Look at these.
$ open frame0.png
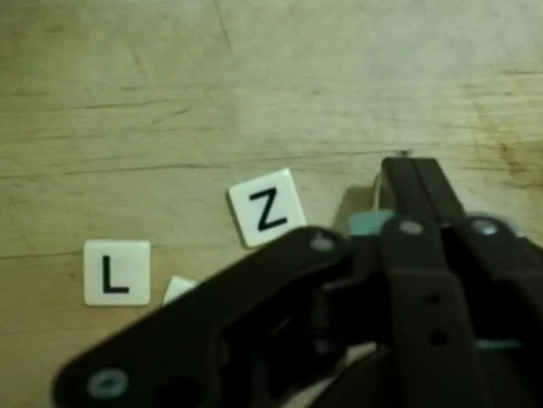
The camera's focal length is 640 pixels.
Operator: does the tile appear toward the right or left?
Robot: left
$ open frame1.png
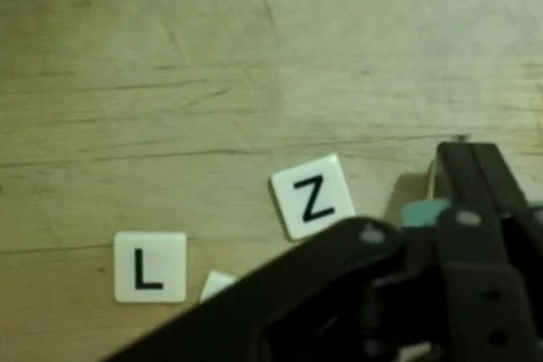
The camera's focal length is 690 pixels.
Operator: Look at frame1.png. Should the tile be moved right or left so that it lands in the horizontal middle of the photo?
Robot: right
